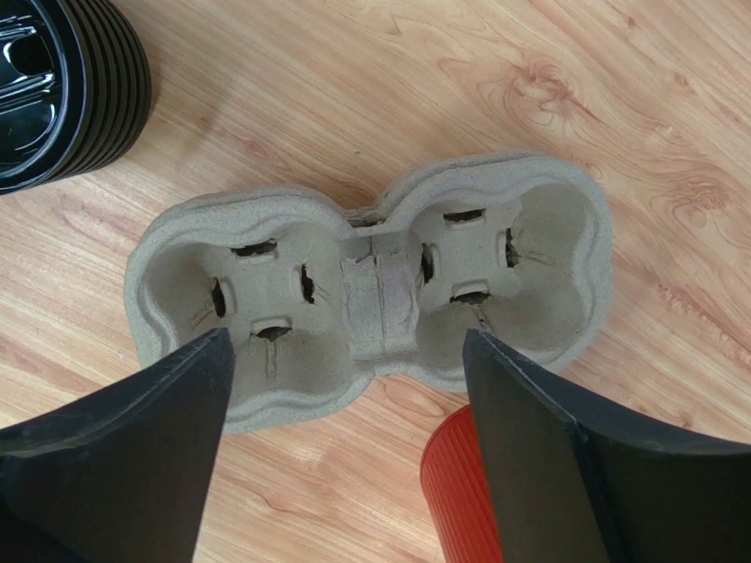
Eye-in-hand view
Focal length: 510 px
the taller black cup side relative to gripper (left/right) = Left
jaw tips to the taller black cup forward along the tool axis = 9.7 cm
